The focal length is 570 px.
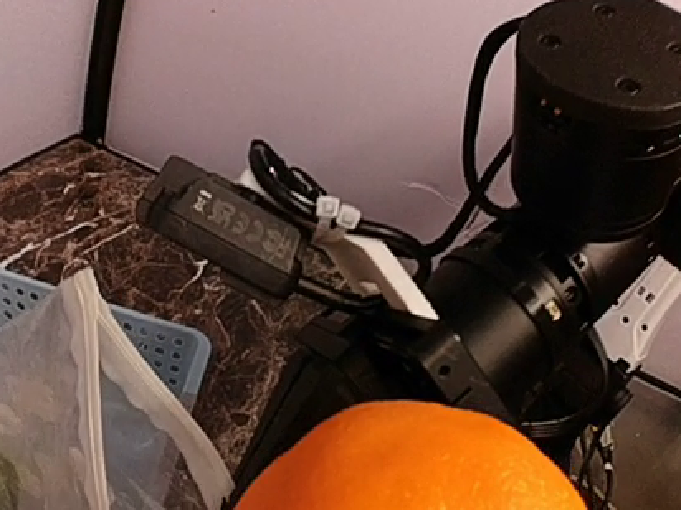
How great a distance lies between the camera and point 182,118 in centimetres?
81.1

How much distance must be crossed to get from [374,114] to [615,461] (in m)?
0.512

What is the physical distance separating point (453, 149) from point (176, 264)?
1.179 feet

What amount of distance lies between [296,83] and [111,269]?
333 millimetres

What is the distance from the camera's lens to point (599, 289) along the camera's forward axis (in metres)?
0.187

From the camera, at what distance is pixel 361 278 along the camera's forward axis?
0.569 feet

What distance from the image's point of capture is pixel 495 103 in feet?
2.087

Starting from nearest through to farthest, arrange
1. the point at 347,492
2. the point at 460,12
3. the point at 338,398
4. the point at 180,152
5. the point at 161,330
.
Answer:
the point at 347,492
the point at 338,398
the point at 161,330
the point at 460,12
the point at 180,152

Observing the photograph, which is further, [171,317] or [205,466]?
[171,317]

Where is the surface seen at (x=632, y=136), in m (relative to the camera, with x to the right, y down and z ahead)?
(0.074, -0.032, 0.130)

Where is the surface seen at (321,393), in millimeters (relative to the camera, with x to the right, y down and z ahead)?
(-6, 41, 166)

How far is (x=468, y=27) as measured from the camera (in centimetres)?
61.2

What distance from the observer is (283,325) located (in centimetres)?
59.9

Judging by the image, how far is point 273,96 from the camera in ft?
2.437

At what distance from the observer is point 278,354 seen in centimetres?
56.3

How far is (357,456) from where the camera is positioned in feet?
0.270

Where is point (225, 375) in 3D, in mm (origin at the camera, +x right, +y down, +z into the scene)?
(-110, 112, 522)

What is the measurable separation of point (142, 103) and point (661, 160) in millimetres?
824

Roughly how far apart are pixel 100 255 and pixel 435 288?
51.3 cm

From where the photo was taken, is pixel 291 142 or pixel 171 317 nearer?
pixel 171 317

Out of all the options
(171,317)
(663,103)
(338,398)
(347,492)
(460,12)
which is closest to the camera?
(347,492)

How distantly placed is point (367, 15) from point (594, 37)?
55.7 cm

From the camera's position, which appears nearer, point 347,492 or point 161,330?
point 347,492
